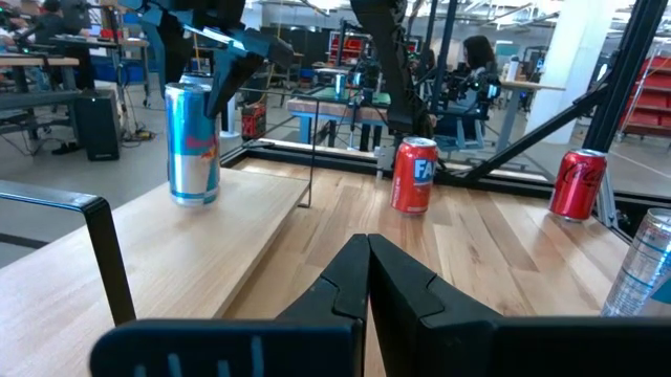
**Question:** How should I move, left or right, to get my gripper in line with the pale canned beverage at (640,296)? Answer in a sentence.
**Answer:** In this image, the pale canned beverage at (640,296) sits on the gripper's right.

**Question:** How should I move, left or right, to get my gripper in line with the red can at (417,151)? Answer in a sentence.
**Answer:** In this image, the red can at (417,151) sits on the gripper's right.

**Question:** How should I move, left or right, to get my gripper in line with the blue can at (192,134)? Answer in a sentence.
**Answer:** In this image, the blue can at (192,134) sits on the gripper's left.

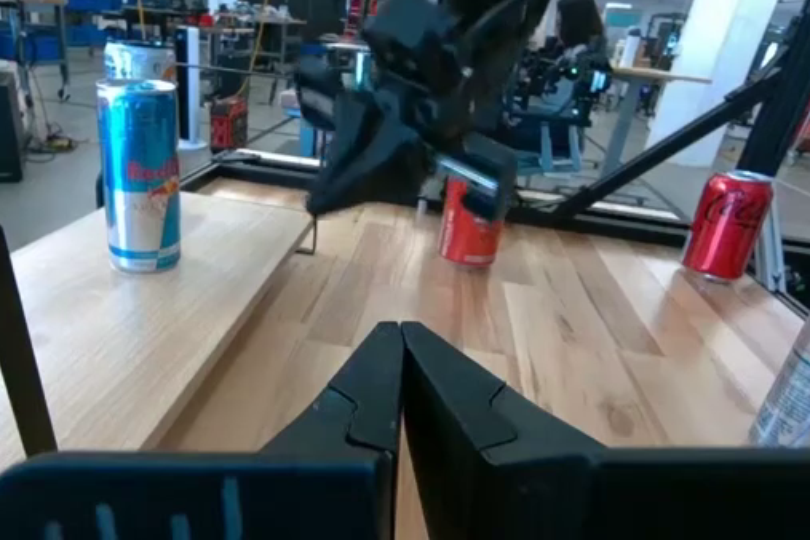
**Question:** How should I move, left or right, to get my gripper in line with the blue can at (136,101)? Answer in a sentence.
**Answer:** In this image, the blue can sits on the gripper's left.

